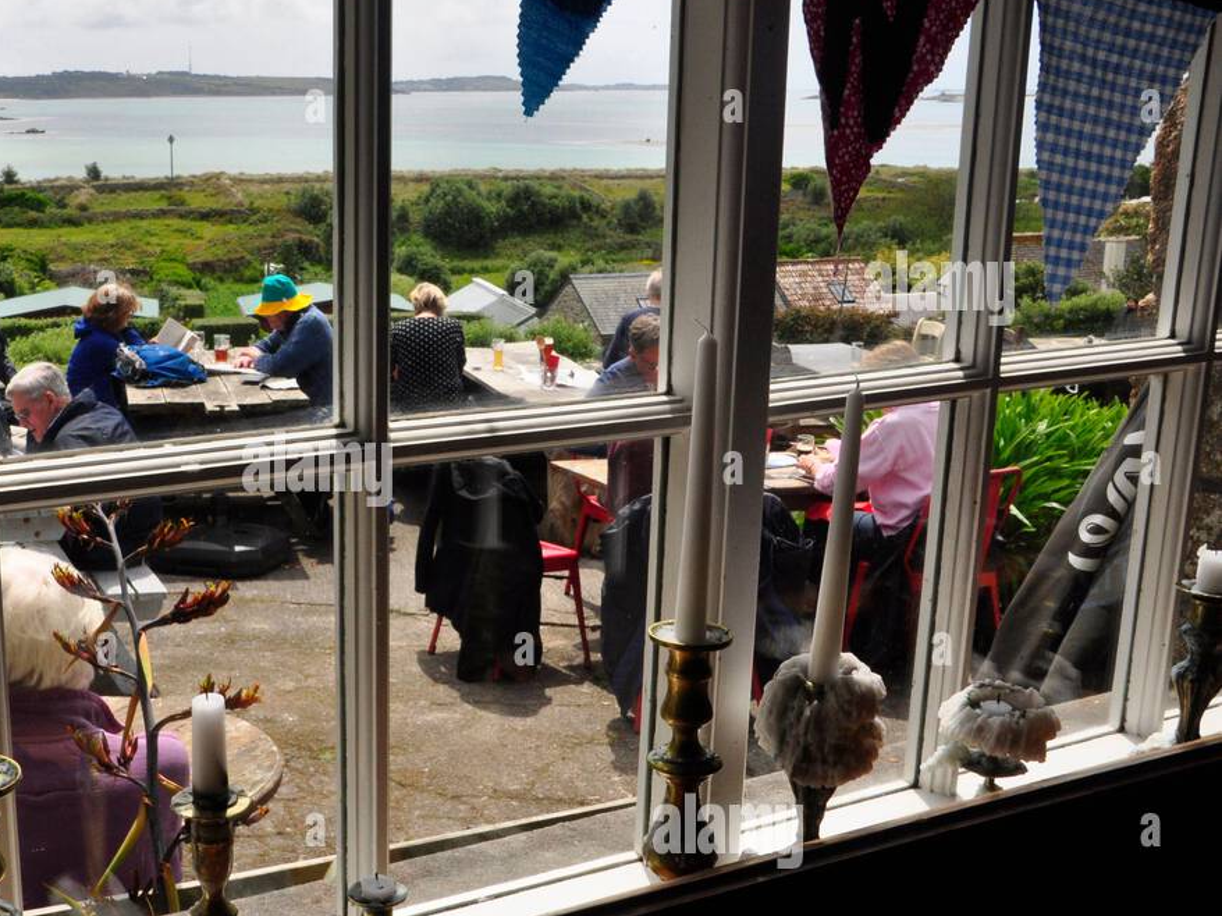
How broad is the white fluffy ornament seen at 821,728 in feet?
Around 0.3 feet
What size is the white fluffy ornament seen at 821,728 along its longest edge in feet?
Around 0.4 feet
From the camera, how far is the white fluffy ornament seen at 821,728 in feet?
Around 5.2 feet
